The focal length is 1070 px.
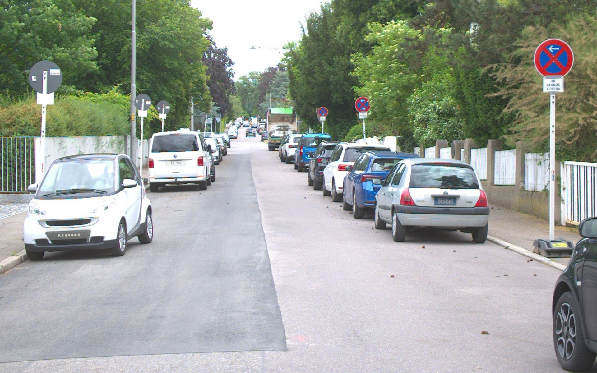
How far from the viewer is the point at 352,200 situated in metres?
26.0

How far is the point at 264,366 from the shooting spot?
7.85 metres

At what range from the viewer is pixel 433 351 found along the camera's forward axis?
850 cm

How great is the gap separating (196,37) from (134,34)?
3249 mm

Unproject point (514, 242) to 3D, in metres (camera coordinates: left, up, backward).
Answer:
(-3.73, -1.01, -18.22)

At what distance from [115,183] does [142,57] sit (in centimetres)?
3554

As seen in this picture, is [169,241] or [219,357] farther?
[169,241]

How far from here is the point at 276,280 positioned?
41.6 feet

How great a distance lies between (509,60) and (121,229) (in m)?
12.8

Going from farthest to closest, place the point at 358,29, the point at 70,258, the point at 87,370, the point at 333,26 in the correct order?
the point at 333,26 → the point at 358,29 → the point at 70,258 → the point at 87,370

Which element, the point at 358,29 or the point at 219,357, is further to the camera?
the point at 358,29

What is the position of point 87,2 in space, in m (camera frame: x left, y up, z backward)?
(10.09, 8.68, -51.52)

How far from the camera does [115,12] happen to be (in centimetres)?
5218

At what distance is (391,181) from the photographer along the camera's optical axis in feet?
65.7

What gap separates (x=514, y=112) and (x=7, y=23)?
77.6 feet

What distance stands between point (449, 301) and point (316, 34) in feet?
222

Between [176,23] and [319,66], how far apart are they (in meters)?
23.4

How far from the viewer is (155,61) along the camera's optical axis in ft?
175

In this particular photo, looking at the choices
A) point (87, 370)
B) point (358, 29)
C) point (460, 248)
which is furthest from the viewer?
point (358, 29)

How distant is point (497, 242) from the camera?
61.2ft

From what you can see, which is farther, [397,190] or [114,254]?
[397,190]

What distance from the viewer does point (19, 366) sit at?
8177 mm

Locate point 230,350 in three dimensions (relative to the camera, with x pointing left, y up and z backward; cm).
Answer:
(52, -132, -842)
